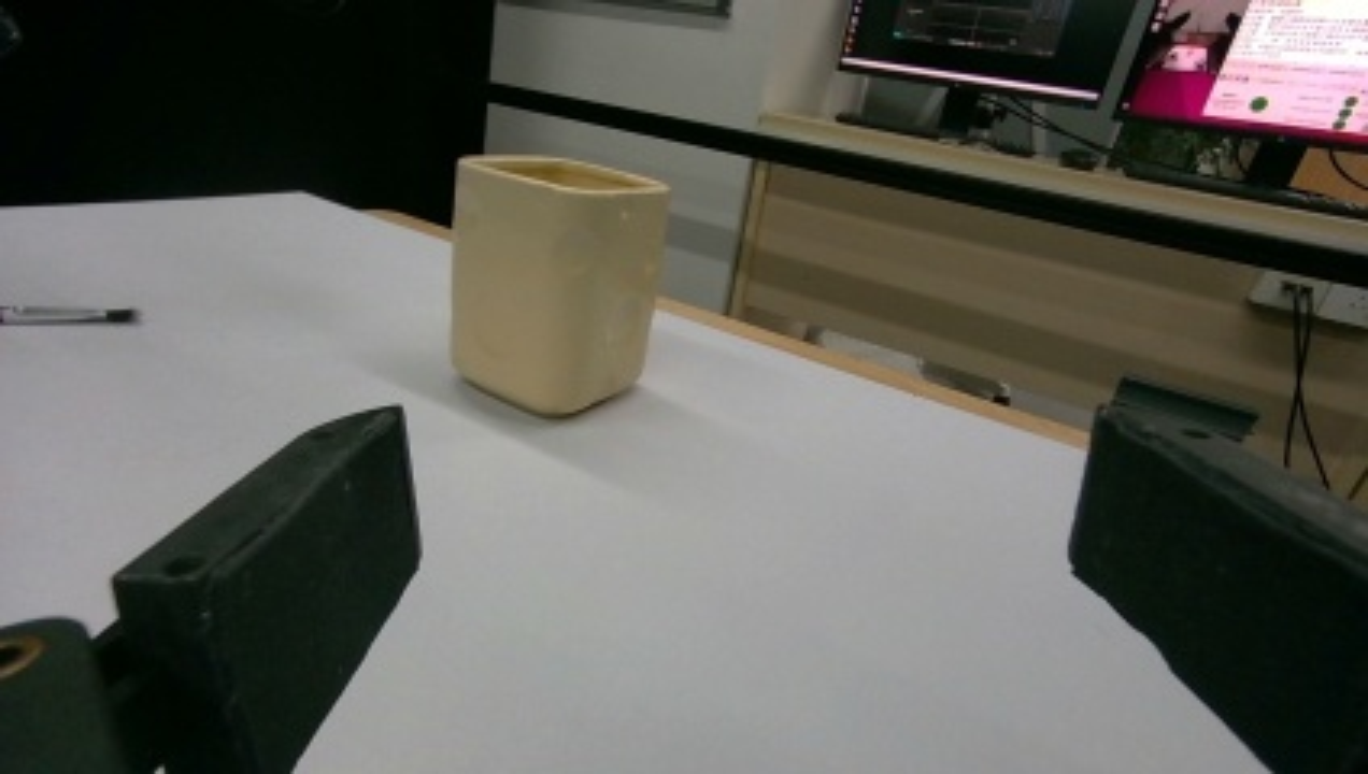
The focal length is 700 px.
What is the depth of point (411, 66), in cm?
149.8
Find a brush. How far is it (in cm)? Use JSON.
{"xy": [62, 317], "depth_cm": 35.3}
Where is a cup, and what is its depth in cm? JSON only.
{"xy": [556, 282], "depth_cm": 30.3}
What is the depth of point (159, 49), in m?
1.26
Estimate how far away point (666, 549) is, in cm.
26.0
